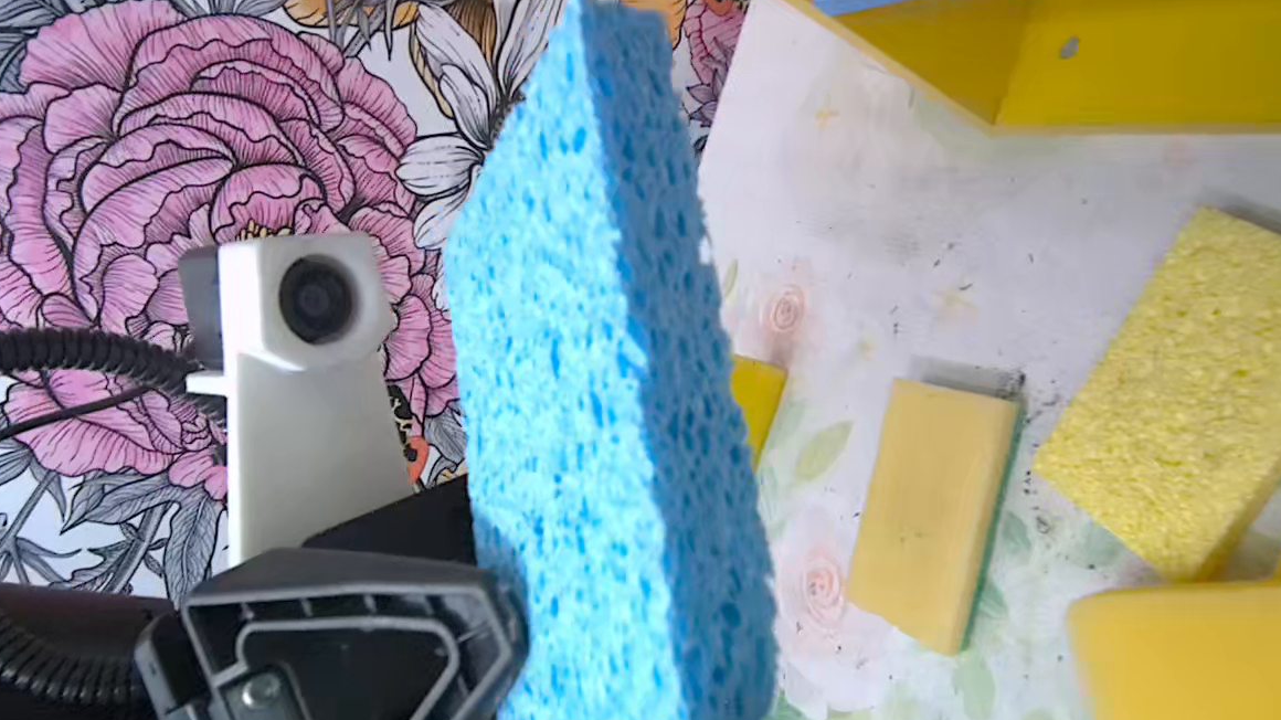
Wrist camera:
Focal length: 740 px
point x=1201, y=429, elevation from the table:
1.6 centimetres
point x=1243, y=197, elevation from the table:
0.0 centimetres
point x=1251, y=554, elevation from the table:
0.0 centimetres
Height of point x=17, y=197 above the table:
43.7 centimetres
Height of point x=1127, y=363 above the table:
1.6 centimetres
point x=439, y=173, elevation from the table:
19.4 centimetres
